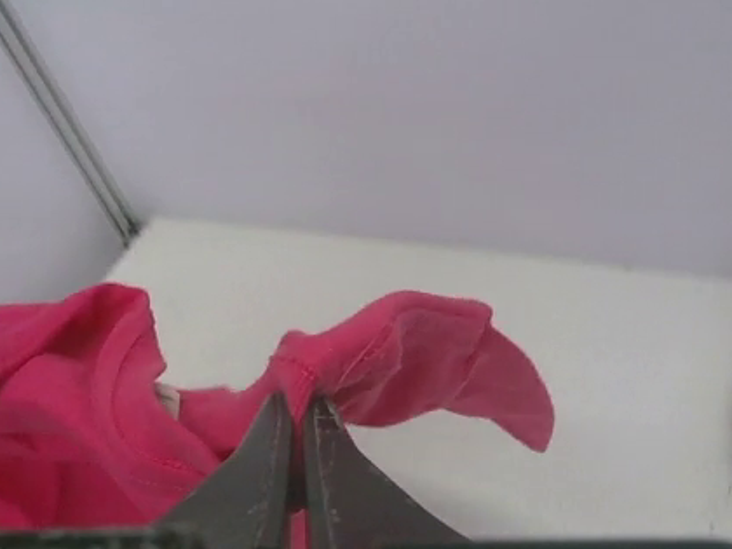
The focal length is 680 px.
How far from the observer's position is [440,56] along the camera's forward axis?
28.15 inches

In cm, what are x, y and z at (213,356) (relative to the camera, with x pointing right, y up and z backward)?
(-19.4, -10.2, -84.1)

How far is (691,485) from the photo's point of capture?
0.634m

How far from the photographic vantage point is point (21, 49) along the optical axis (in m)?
0.911

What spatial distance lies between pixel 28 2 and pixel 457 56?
0.560 m

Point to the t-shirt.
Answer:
[6, 408]

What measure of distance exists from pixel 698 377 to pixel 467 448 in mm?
246

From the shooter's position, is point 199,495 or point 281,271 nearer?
point 199,495

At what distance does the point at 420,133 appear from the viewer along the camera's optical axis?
0.791 meters

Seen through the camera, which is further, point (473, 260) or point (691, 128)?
point (473, 260)

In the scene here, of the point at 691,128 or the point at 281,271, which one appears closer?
the point at 691,128

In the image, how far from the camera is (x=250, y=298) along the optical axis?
35.76 inches

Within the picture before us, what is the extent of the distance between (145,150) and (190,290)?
0.225m

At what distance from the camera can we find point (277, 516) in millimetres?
81

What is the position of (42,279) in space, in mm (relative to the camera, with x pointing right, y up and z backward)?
(-506, -6, -1023)

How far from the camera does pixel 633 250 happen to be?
80.4 centimetres

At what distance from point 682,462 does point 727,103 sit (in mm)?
328

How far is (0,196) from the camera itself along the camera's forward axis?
93.5 centimetres
